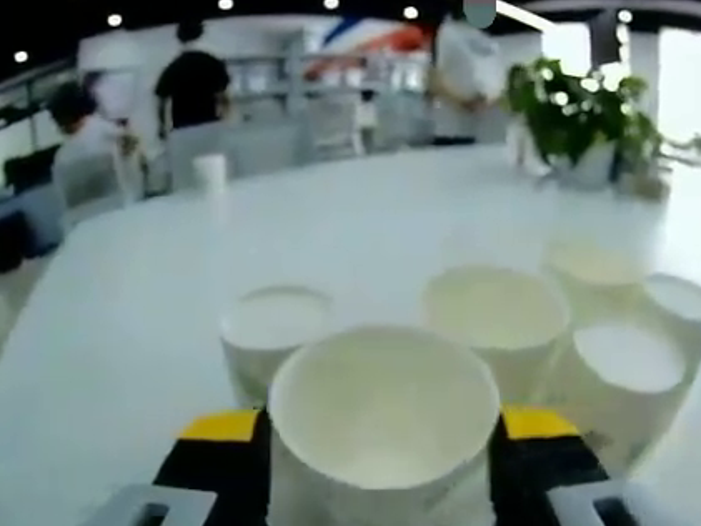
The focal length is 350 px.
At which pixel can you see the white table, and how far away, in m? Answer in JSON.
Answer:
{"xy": [134, 333], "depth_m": 0.280}

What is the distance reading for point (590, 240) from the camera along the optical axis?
403 mm

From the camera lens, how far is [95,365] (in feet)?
0.771

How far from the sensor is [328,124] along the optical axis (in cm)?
276.1

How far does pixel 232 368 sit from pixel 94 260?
0.480 meters

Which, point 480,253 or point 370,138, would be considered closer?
point 480,253

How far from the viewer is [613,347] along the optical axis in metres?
0.108

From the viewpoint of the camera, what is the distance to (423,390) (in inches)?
4.33

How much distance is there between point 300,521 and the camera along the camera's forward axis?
0.133 metres

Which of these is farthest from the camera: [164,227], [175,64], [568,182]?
[175,64]

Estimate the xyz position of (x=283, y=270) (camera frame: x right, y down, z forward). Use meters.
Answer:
(-0.073, 0.008, 0.384)

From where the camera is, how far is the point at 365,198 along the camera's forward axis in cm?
62.2

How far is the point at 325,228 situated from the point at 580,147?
0.566 m

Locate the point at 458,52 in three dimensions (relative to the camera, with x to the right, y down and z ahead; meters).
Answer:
(0.461, -0.915, 1.292)

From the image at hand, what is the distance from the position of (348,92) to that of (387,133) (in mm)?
2766

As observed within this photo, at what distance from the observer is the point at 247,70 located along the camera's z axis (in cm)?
414.6

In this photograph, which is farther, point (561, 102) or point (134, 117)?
point (134, 117)

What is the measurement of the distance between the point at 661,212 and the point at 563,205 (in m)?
0.251
